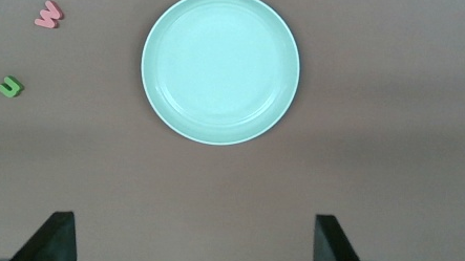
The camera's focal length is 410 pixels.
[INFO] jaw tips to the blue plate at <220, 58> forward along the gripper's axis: 36.9 centimetres
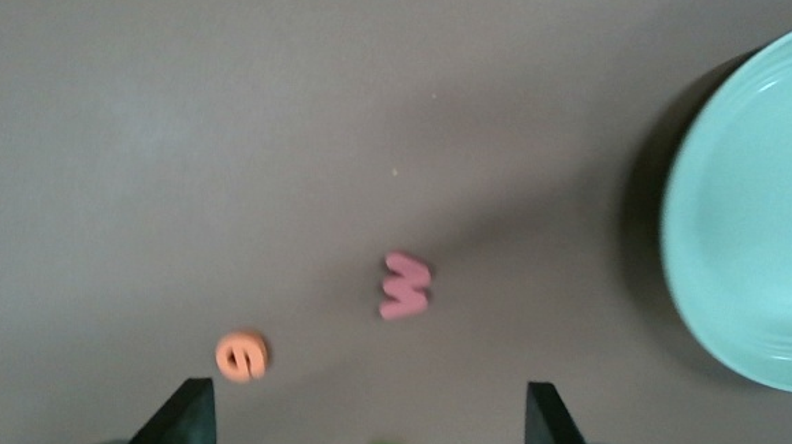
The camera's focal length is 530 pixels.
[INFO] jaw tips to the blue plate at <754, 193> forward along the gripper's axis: 11.7 centimetres
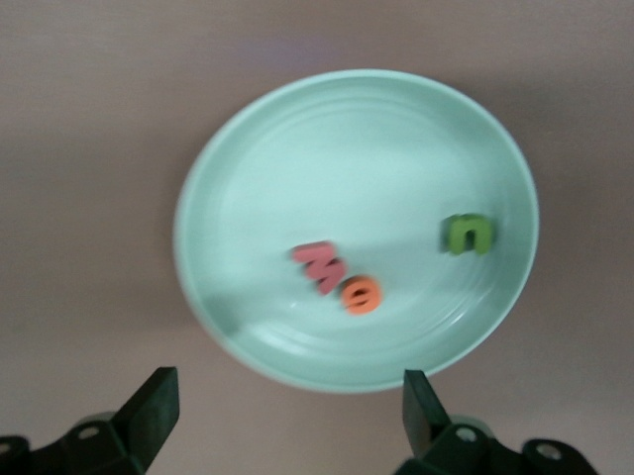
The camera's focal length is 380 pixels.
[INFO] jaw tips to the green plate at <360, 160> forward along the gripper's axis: 5.9 centimetres
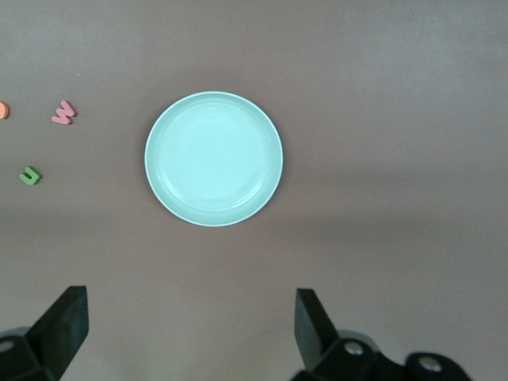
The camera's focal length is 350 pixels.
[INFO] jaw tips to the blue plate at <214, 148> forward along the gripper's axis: 36.7 centimetres
